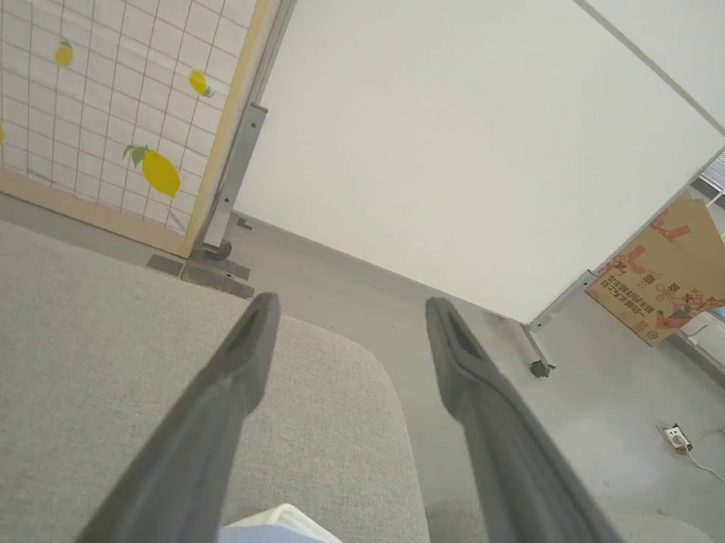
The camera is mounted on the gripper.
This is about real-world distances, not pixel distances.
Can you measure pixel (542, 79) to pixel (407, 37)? Roughly 34.0 centimeters in a straight line.
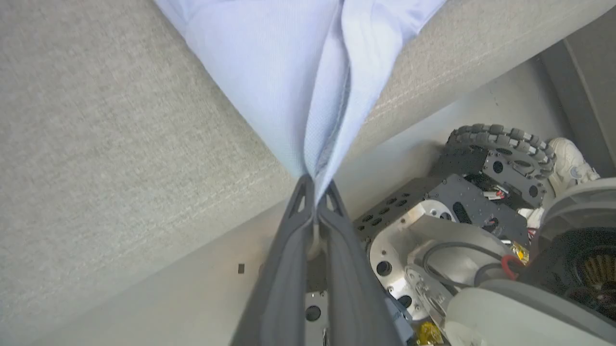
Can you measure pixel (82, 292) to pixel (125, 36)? Roughly 17.6 centimeters in a straight line.
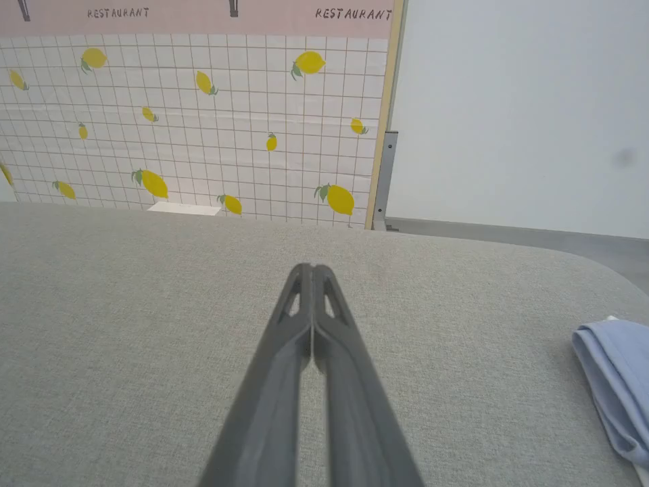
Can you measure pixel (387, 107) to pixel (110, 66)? Roughly 75.4 centimeters in a straight line.
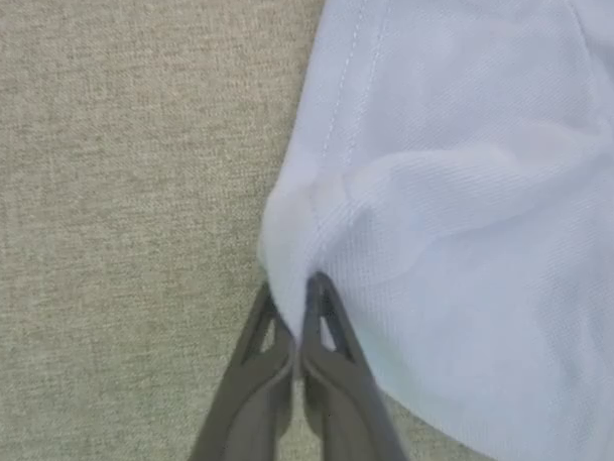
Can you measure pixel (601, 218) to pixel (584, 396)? Roughly 5.6 centimeters in a straight line.
